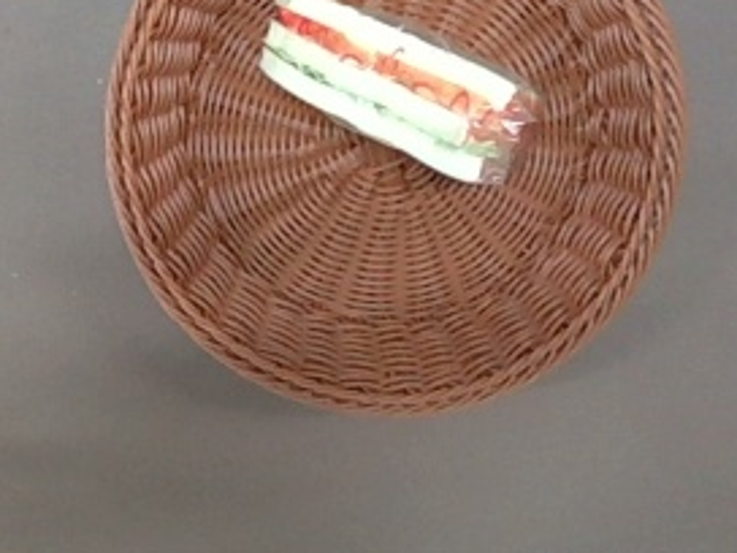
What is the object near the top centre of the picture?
It is a sandwich in clear plastic wrapping.
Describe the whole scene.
A round, reddish-brown woven basket sits on a plain grey surface, with its top edge cut off by the picture. Inside it is a wrapped sandwich with white bread and red and green layers. The surface around the basket is otherwise empty.
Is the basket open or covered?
Open, with no lid
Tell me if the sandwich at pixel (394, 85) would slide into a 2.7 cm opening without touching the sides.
No
